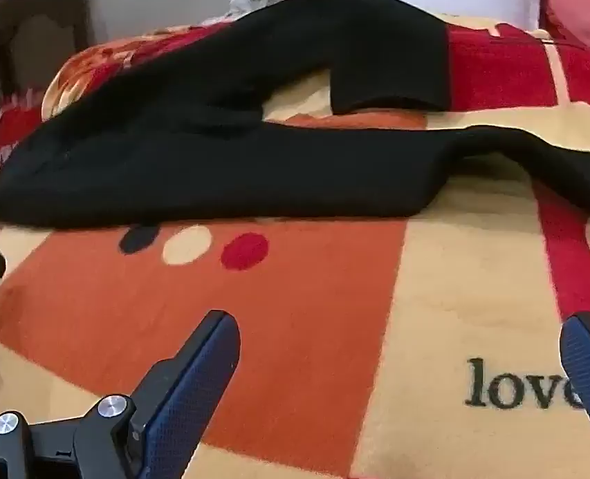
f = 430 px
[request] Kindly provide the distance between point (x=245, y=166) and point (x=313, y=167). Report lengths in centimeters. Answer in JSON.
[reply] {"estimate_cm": 5.2}
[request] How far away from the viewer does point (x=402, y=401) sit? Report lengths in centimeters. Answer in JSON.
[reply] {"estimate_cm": 16.1}
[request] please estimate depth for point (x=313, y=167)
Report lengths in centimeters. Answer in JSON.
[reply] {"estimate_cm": 29.6}
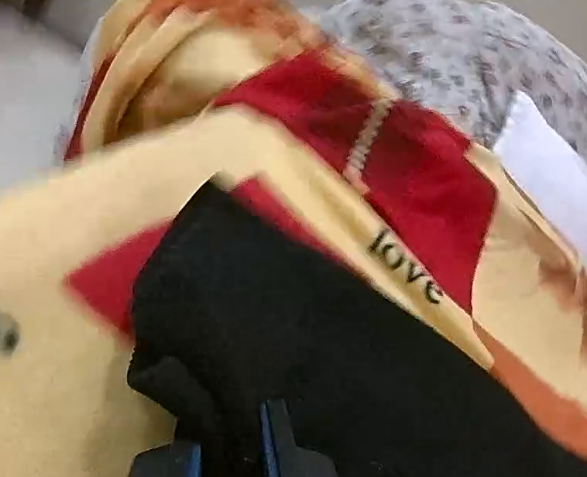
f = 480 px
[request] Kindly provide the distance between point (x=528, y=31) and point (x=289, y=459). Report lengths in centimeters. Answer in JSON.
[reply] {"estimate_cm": 116.4}
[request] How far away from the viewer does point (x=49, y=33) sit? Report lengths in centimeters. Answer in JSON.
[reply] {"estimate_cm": 141.5}
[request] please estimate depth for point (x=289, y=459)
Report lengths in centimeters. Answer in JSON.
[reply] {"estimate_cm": 8.7}
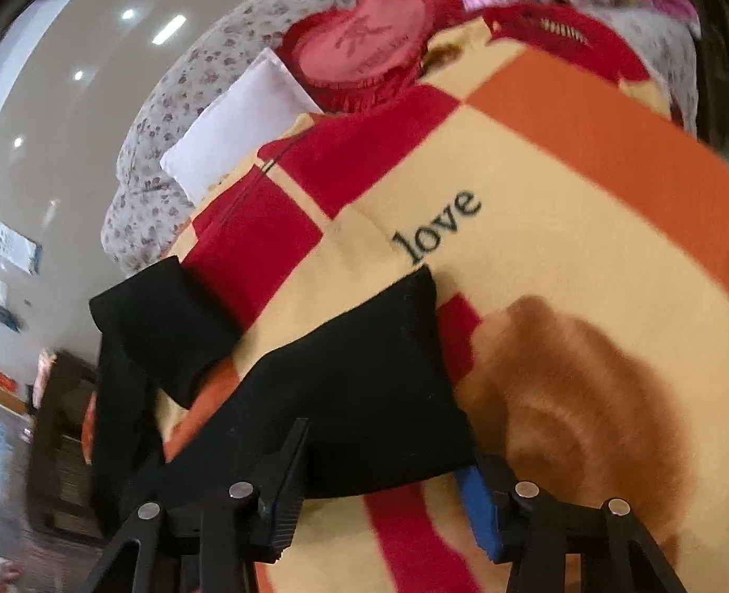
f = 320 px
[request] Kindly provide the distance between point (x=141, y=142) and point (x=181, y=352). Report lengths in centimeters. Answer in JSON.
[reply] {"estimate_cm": 83.9}
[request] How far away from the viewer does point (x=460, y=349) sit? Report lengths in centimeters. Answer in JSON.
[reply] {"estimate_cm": 14.5}
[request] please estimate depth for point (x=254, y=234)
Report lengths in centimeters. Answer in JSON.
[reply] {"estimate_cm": 23.8}
